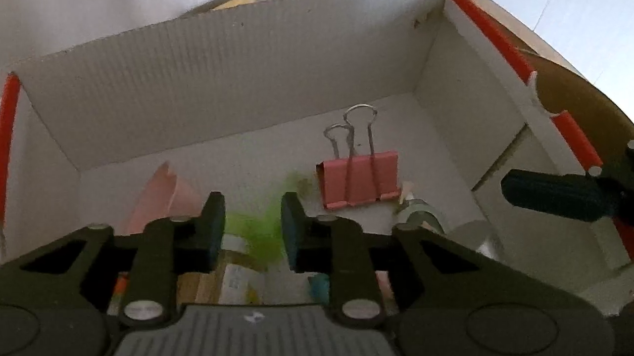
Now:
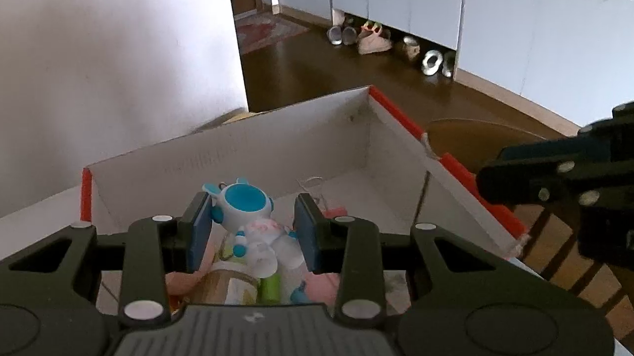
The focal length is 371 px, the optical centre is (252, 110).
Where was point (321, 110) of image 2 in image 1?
[381, 4]
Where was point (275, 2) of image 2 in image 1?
out of view
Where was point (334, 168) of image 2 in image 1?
[377, 88]
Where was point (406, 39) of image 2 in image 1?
out of view
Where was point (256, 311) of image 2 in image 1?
on the gripper
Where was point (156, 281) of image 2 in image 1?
on the gripper
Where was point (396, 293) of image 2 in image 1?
hidden
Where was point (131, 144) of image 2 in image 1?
[113, 25]
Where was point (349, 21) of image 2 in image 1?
out of view
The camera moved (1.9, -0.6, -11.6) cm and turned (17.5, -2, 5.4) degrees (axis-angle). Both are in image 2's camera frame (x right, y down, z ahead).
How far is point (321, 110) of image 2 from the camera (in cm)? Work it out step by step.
Match in image 1: (381, 4)
Lens distortion: too large to triangulate
Estimated depth ≈ 32.9 cm
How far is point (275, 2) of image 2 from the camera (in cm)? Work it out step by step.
Match in image 1: out of view, so can't triangulate
Estimated depth ≈ 283.1 cm
